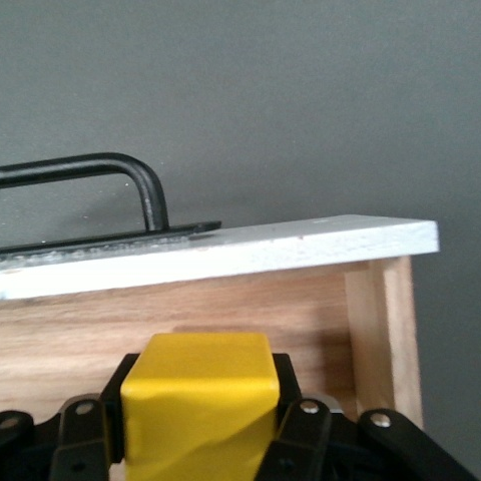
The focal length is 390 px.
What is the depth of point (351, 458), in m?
0.102
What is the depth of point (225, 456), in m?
0.118
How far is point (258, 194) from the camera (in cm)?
28.5
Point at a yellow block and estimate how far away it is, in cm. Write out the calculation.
Position in the image: (199, 393)
Opposite edges: (123, 406), (275, 406)
Size in the image = 275 - 123 = 152 px
Actual size ≈ 4.5 cm
Depth = focal length × actual size / size in the image = 390 × 4.5 / 152 = 11.5 cm
